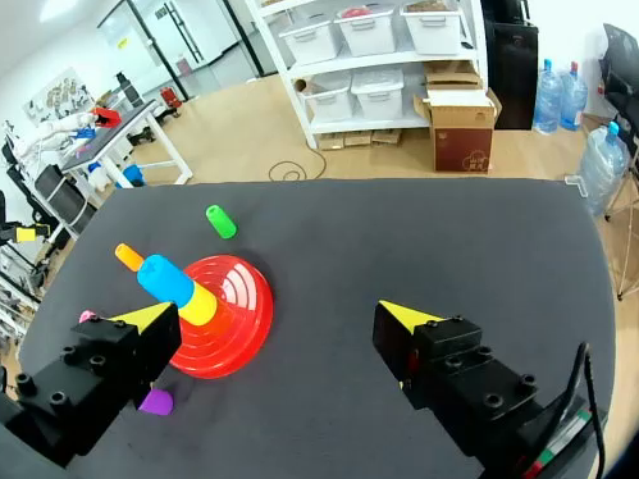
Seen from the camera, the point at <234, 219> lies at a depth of 43 cm.
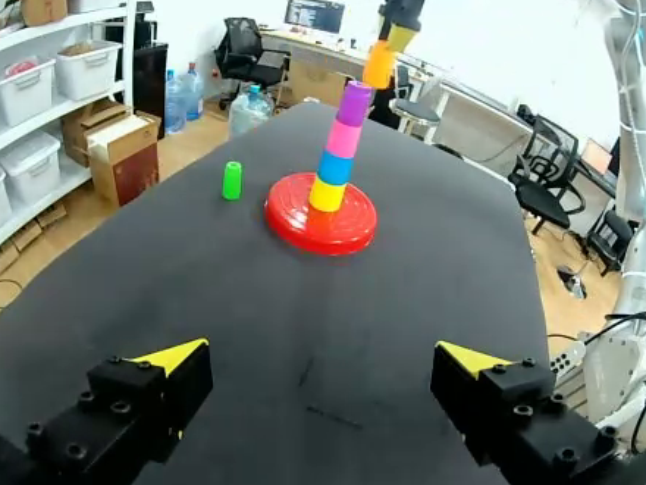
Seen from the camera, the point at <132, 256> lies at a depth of 34 cm.
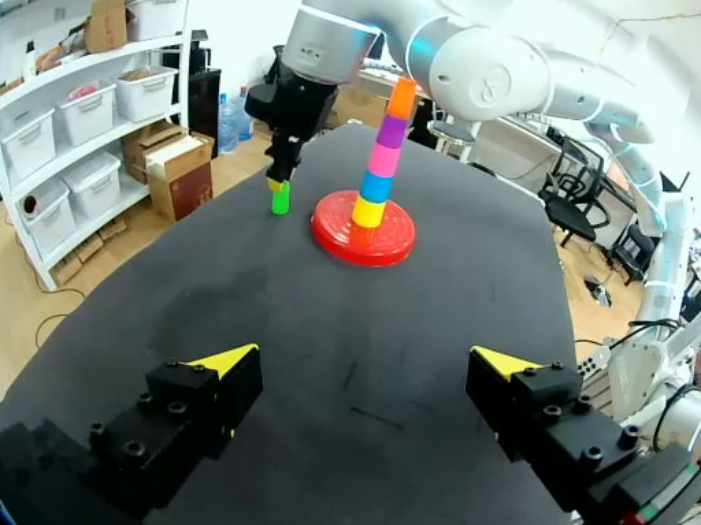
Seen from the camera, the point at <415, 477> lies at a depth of 22 cm.
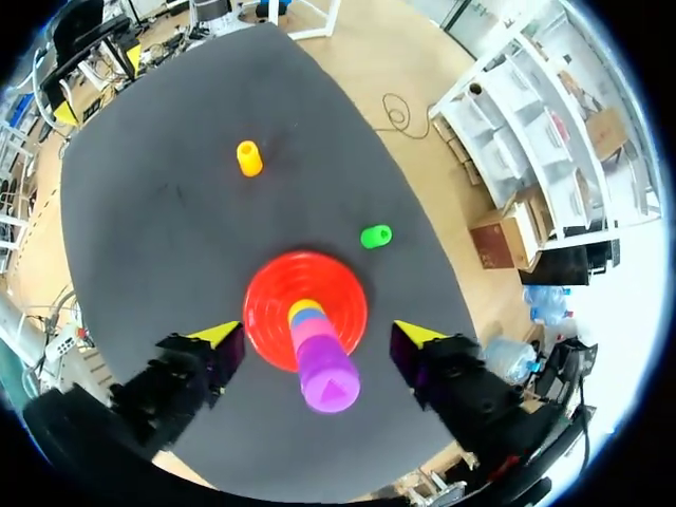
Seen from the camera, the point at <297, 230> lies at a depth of 32 cm.
